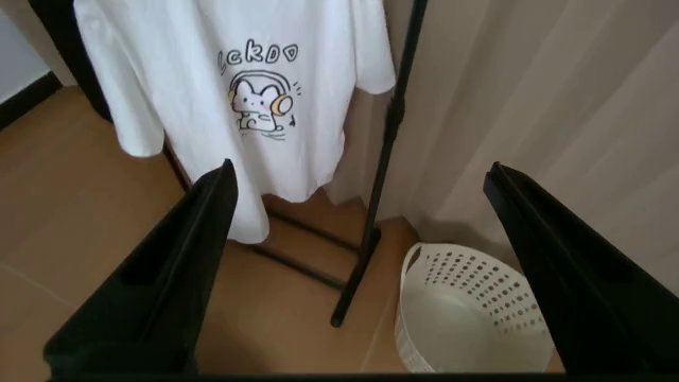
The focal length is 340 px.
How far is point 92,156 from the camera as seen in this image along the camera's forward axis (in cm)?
165.9

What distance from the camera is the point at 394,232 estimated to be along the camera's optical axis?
1.497m

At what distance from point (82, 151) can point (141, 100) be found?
4.197ft

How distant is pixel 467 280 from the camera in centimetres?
121.8

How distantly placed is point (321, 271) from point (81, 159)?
4.262ft

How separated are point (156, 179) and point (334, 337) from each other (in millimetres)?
1105

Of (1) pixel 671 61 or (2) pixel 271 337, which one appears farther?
(2) pixel 271 337

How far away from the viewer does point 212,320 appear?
4.059ft

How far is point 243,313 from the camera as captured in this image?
126.3cm

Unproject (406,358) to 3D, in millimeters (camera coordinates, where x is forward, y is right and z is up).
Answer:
(1084, 228, -539)

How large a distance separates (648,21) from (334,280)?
114.7 centimetres

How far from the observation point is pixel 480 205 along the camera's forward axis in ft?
3.693

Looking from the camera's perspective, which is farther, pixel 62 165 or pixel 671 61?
pixel 62 165

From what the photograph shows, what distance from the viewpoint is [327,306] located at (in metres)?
1.295

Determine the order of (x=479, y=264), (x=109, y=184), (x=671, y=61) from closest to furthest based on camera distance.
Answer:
(x=671, y=61)
(x=479, y=264)
(x=109, y=184)

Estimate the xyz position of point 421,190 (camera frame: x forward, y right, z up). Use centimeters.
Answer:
(120.3, 30.3, -0.2)

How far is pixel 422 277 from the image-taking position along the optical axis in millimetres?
1224

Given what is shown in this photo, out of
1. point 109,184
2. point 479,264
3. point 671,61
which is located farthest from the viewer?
point 109,184

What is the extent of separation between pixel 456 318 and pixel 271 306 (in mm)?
699

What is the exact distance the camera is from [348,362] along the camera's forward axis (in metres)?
1.175

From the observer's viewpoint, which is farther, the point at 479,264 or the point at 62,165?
the point at 62,165

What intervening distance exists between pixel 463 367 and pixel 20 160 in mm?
2116

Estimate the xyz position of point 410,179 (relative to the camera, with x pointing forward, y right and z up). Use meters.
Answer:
(1.180, 0.256, 0.035)
